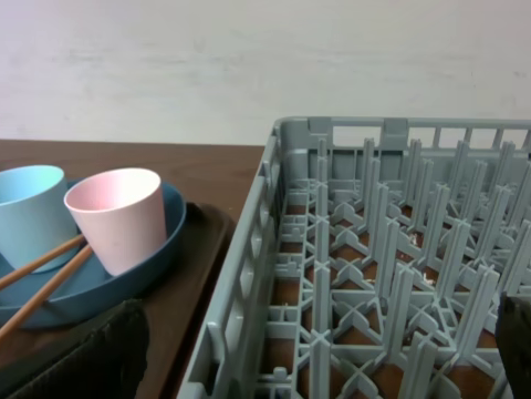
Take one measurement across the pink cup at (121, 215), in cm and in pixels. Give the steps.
Physical size: about 7.0 cm
Edges: (86, 236), (162, 191)
Apparent size = sqrt((162 - 86)^2 + (236 - 191)^2) = 88 px
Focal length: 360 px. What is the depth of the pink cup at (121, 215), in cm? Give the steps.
Distance from the camera = focal length * physical size / apparent size = 360 * 7.0 / 88 = 28.6 cm
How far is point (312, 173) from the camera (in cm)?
46.0
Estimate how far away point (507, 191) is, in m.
0.325
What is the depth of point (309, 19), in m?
0.512
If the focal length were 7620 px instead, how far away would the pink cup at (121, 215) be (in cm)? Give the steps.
Distance from the camera = focal length * physical size / apparent size = 7620 * 7.0 / 88 = 606.1 cm
